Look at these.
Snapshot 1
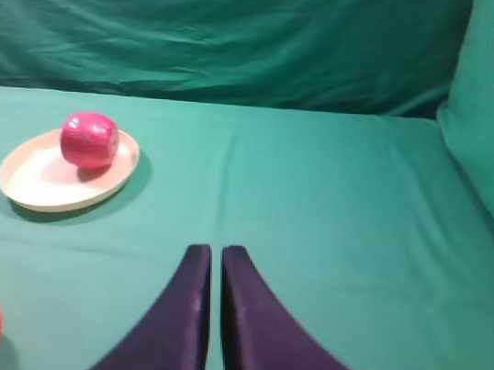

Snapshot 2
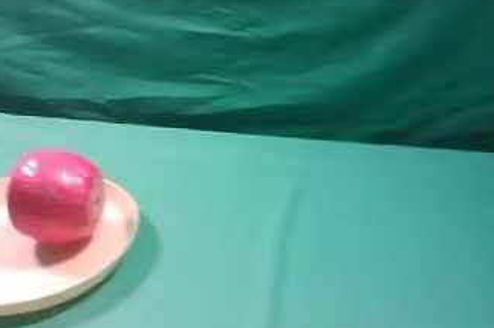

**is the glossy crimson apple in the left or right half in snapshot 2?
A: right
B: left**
B

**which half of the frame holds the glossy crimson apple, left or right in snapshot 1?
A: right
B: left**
B

